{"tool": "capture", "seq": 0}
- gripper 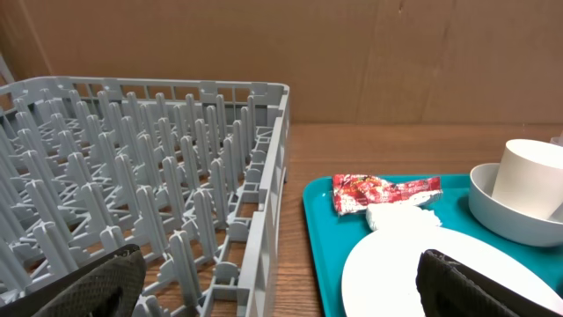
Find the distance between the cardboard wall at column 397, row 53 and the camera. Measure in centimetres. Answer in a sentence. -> The camera depth at the cardboard wall at column 397, row 53 is 54.8 cm.
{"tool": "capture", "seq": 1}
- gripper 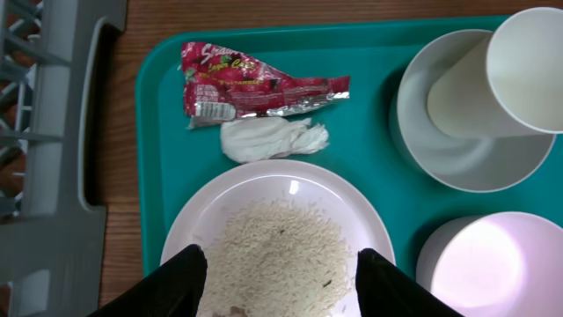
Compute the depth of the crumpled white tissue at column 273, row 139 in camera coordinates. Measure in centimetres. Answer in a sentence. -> In this image, the depth of the crumpled white tissue at column 273, row 139 is roughly 22.0 cm.
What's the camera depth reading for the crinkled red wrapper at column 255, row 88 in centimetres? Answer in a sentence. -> The crinkled red wrapper at column 255, row 88 sits 21.8 cm from the camera.
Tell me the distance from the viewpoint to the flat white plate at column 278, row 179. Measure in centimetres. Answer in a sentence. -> The distance from the camera to the flat white plate at column 278, row 179 is 23.2 cm.
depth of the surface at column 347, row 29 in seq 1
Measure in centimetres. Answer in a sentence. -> The range from the camera to the surface at column 347, row 29 in seq 1 is 24.0 cm.
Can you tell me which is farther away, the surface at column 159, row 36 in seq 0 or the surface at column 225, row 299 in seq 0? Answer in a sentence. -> In terms of distance to the camera, between the surface at column 159, row 36 in seq 0 and the surface at column 225, row 299 in seq 0 the larger belongs to the surface at column 159, row 36 in seq 0.
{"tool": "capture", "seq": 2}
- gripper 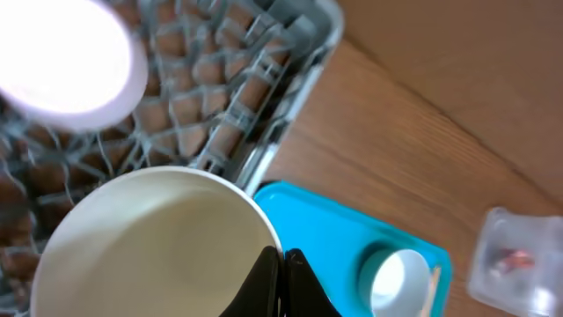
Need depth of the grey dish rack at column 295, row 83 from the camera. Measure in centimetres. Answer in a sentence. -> Relative to the camera, the grey dish rack at column 295, row 83 sits at a depth of 32.2 cm.
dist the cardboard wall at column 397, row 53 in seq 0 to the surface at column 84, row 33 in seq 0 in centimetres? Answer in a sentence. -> The cardboard wall at column 397, row 53 in seq 0 and the surface at column 84, row 33 in seq 0 are 58.9 cm apart.
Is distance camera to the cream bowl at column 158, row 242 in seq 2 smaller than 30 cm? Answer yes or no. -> yes
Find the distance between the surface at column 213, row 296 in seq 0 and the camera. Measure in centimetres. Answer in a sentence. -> From the lens, the surface at column 213, row 296 in seq 0 is about 25.0 cm away.
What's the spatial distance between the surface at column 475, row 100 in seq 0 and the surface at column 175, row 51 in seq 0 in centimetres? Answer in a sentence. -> Measured in 3D, the distance from the surface at column 475, row 100 in seq 0 to the surface at column 175, row 51 in seq 0 is 62.5 cm.
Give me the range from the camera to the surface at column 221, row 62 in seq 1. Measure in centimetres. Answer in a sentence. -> The surface at column 221, row 62 in seq 1 is at a depth of 21.8 cm.
